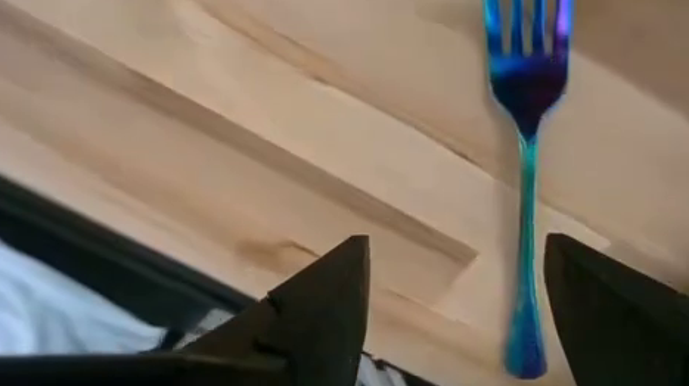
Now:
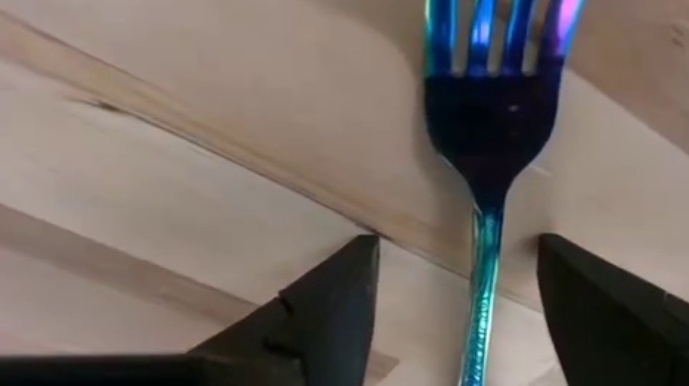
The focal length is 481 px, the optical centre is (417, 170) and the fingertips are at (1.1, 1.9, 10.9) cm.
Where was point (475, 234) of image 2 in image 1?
[522, 157]
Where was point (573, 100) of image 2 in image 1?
[578, 71]
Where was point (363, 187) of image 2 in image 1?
[455, 125]
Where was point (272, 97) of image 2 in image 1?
[406, 72]
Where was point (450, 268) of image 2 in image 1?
[507, 182]
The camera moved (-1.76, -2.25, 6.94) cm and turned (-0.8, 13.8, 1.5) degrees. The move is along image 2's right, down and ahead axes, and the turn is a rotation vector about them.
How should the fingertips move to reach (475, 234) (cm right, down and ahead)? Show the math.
In image 1: (522, 157)
Lens distortion: small
With the camera's turn undone = (522, 157) rotated by (0.8, -13.8, -1.5) degrees = (404, 149)
Disparity in y = 149 − 234 = -85 px
Pixels from centre = 149 − 170 = -21 px
Depth = (focal length × move down − pixels from centre × move ahead) ÷ disparity = (481 × (-2.25) − (-21) × 6.94) ÷ (-85) = (-1082.25 − (-145.74)) ÷ (-85) = -936.51 ÷ (-85) = 11.0 cm
Right of the camera = (x − centre x) × depth ÷ focal length = (475 − 417) × 11.0 ÷ 481 = 1.3 cm
Down from the camera = (y − centre y) × depth ÷ focal length = (234 − 170) × 11.0 ÷ 481 = 1.5 cm
Offset = (right, down, depth) − fingertips = (1.3, 1.5, 11.0) − (1.1, 1.9, 10.9) = (0.2, -0.4, 0.1) cm
Between the fingers? yes
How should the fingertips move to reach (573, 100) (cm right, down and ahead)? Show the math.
In image 1: (578, 71)
Lens distortion: small
With the camera's turn undone = (578, 71) rotated by (0.8, -13.8, -1.5) degrees = (454, 66)
Disparity in x = 454 − 573 = -119 px
Pixels from centre = 454 − 417 = 37 px
Depth = (focal length × move right − pixels from centre × move ahead) ÷ disparity = (481 × (-1.76) − 37 × 6.94) ÷ (-119) = (-846.56 − 256.78) ÷ (-119) = -1103.34 ÷ (-119) = 9.3 cm
Right of the camera = (x − centre x) × depth ÷ focal length = (573 − 417) × 9.3 ÷ 481 = 3.0 cm
Down from the camera = (y − centre y) × depth ÷ focal length = (100 − 170) × 9.3 ÷ 481 = -1.4 cm
Offset = (right, down, depth) − fingertips = (3.0, -1.4, 9.3) − (1.1, 1.9, 10.9) = (1.9, -3.3, -1.6) cm
Between the fingers? no
